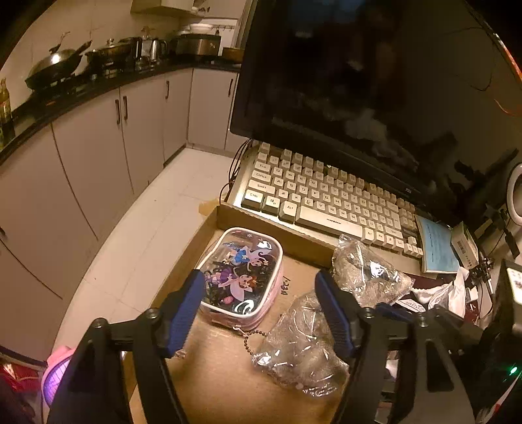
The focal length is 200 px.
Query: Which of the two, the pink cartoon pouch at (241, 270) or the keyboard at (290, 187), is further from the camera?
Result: The keyboard
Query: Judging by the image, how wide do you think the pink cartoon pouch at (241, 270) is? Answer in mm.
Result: 77mm
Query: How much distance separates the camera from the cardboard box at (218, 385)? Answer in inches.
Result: 4.9in
